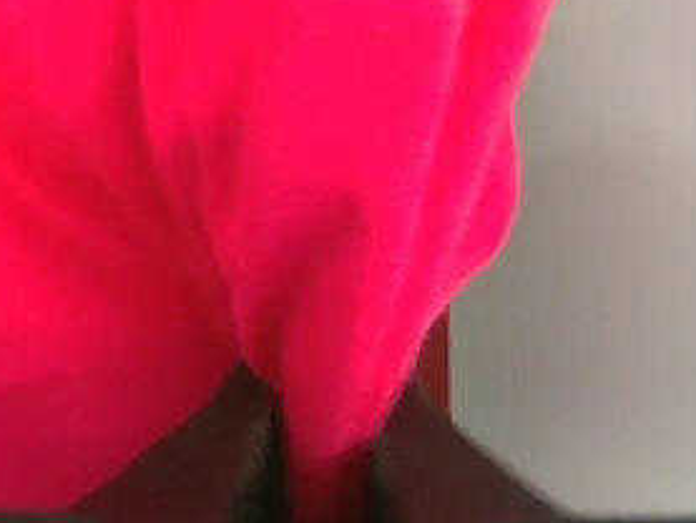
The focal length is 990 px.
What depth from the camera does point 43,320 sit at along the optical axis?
15.1cm

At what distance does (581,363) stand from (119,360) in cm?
13.8

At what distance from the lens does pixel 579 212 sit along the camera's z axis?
0.252 m

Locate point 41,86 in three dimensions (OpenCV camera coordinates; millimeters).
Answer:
(-46, -26, 145)

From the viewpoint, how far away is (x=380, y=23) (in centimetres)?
10.9

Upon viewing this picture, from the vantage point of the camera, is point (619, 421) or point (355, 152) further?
point (619, 421)

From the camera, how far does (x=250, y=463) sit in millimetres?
92

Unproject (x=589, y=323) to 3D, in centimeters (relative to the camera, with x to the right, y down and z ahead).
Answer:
(6.0, 1.5, 25.0)

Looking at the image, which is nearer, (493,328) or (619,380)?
(619,380)

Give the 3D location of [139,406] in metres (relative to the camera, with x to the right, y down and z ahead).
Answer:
(-0.032, 0.022, 0.153)

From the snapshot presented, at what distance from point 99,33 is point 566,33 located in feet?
0.476

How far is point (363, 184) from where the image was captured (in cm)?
10.8

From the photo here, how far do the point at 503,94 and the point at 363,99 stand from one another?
0.068 ft

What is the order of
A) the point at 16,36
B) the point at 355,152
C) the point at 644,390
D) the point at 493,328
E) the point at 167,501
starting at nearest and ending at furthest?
the point at 167,501
the point at 355,152
the point at 16,36
the point at 644,390
the point at 493,328

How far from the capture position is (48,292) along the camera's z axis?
0.496ft

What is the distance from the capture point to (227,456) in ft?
0.306

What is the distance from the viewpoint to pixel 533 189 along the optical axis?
0.261 metres

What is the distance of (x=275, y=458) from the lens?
0.354 ft

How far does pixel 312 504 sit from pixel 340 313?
21 millimetres

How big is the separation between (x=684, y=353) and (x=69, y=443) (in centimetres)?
14.5

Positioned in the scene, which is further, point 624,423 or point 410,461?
point 624,423

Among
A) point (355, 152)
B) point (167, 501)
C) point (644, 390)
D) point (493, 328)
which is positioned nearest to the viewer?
point (167, 501)

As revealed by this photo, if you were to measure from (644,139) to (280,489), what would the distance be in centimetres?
15.9
